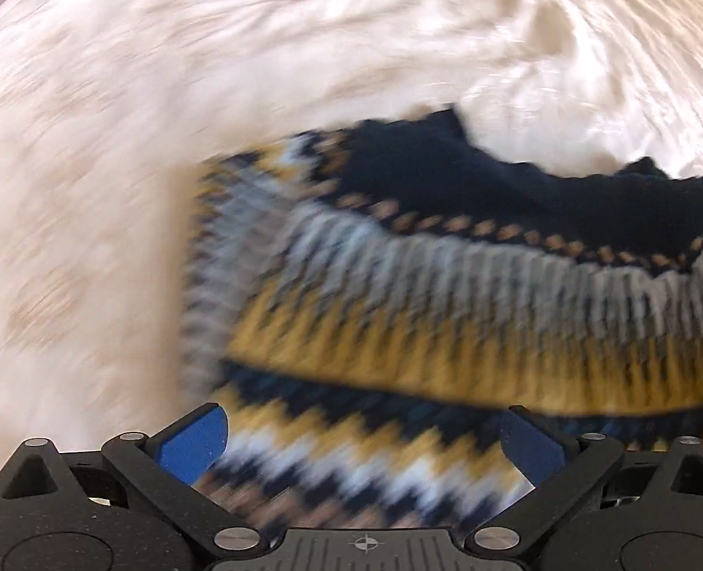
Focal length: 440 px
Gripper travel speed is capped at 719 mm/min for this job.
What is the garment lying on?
It is lying on a soft, fluffy, cream-coloured surface.
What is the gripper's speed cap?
The gripper's travel speed is capped at 719 mm/min.
dist the cream bedspread at (135, 151) to the point at (291, 142)? I need it in mm.
103 millimeters
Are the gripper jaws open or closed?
open
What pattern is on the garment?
It has bands of zigzags and jagged stripes in navy, mustard, grey and white.
What's the camera depth reading for the point at (529, 327)? I need it in mm.
203 millimeters
what depth is the cream bedspread at (135, 151) at
I need it in mm.
251 millimeters
depth from camera for the point at (291, 142)
I need it in mm.
254 millimeters
